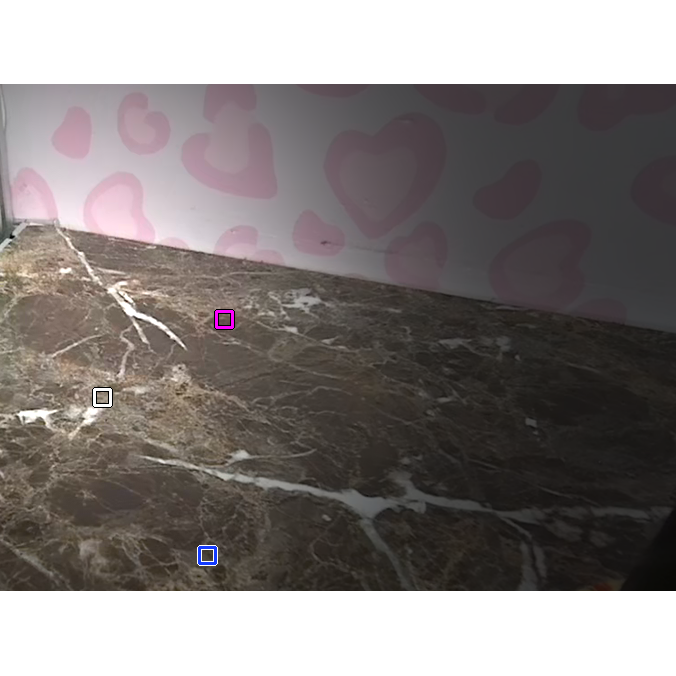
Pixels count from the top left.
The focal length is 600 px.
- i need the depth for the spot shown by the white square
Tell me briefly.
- Close to 297 mm.
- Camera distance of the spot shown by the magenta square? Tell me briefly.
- Close to 379 mm.
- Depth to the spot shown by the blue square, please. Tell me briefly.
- Roughly 237 mm.
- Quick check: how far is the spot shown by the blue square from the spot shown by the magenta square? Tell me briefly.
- Around 171 mm.
